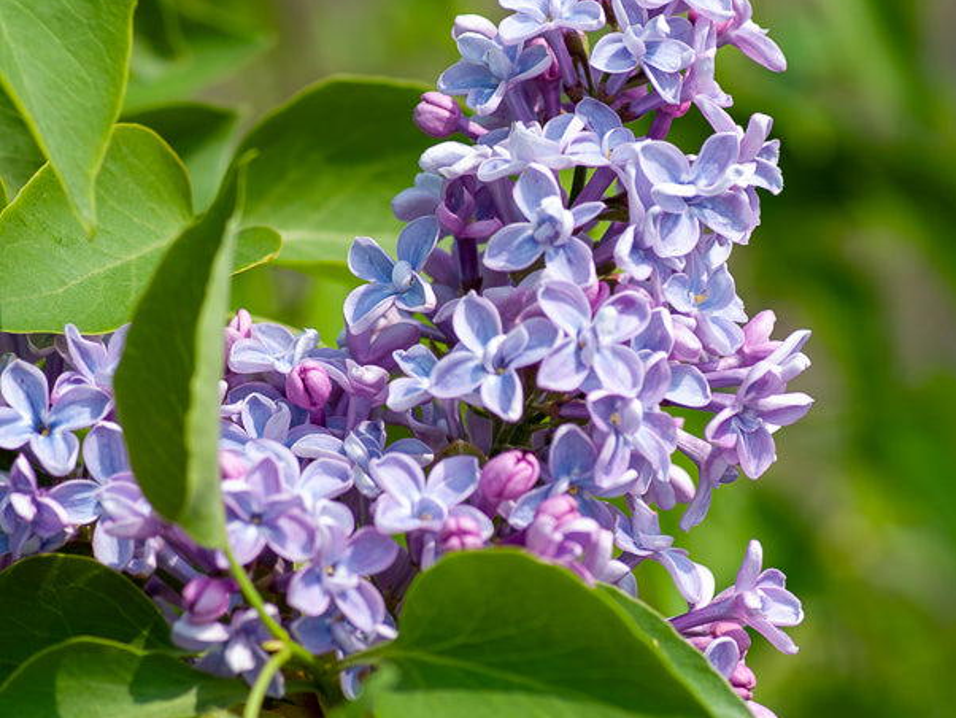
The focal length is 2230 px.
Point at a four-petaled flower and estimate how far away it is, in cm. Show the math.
Pixel: (391, 275)
Edges: (348, 324), (437, 221)
Apparent size = √((437 - 348)² + (324 - 221)²) = 136 px
Physical size ≈ 1.8 cm
Depth = focal length × physical size / apparent size = 2230 × 1.8 / 136 = 29.5 cm
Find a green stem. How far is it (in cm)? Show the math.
Pixel: (264, 610)
Edges: (224, 545), (307, 663)
Apparent size = √((307 - 224)² + (663 - 545)²) = 144 px
Physical size ≈ 1.7 cm
Depth = focal length × physical size / apparent size = 2230 × 1.7 / 144 = 26.3 cm
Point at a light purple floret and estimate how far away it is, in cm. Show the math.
Pixel: (489, 358)
Edges: (467, 399), (535, 318)
Apparent size = √((535 - 467)² + (399 - 318)²) = 106 px
Physical size ≈ 1.3 cm
Depth = focal length × physical size / apparent size = 2230 × 1.3 / 106 = 27.3 cm
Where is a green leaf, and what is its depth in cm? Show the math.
Pixel: (183, 370)
Edges: (167, 517), (237, 167)
Apparent size = √((237 - 167)² + (517 - 167)²) = 357 px
Physical size ≈ 4.2 cm
Depth = focal length × physical size / apparent size = 2230 × 4.2 / 357 = 26.2 cm
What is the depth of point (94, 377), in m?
0.300
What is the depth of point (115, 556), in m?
0.283
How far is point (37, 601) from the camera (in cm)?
29.3
